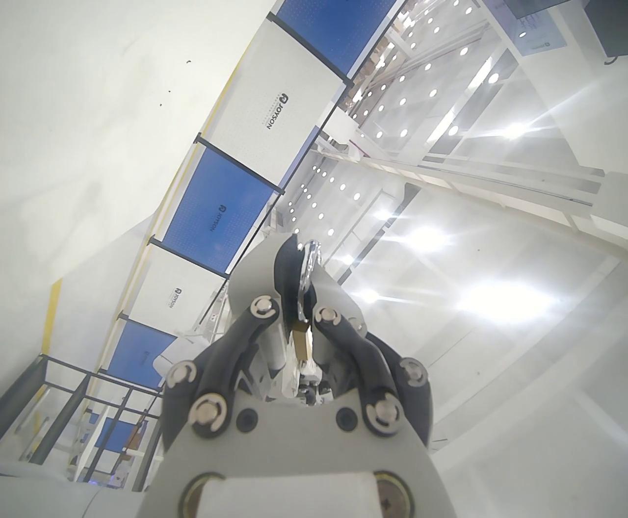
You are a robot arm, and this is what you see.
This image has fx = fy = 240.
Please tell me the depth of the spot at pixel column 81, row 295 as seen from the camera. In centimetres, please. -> about 190.6 centimetres
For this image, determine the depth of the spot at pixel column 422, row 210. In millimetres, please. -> about 4925 millimetres
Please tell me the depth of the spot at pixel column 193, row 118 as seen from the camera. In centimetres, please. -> about 42.4 centimetres
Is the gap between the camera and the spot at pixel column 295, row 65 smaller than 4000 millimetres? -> yes
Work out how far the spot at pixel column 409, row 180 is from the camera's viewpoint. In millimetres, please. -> about 5203 millimetres
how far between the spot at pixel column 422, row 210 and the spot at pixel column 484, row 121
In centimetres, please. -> about 186.9 centimetres
